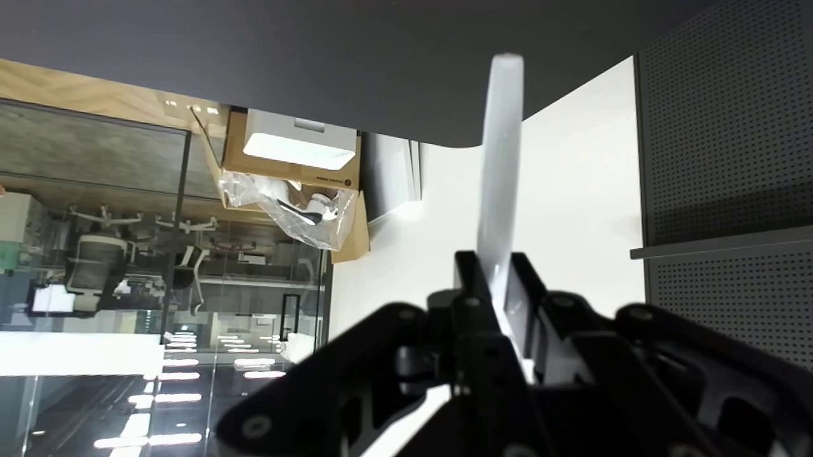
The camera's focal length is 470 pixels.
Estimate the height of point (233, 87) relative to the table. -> 0.0 cm
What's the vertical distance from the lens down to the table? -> 29.5 cm
